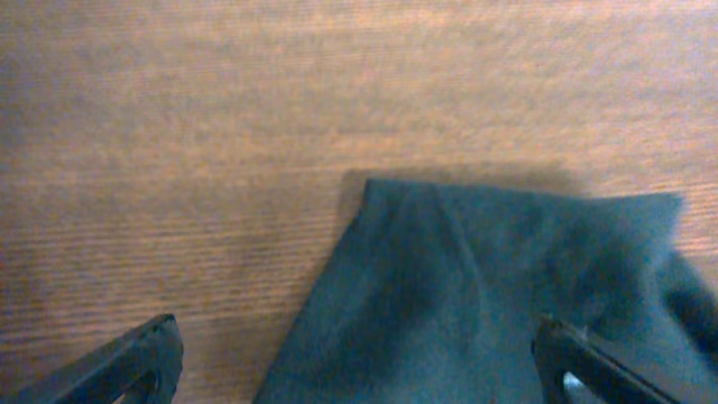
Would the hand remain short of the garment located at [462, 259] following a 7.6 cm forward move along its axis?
no

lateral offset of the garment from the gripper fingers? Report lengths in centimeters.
right by 3.9 cm

